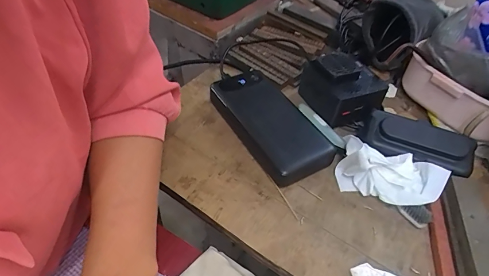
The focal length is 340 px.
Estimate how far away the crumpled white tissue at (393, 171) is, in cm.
32.8
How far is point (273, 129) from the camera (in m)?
0.36
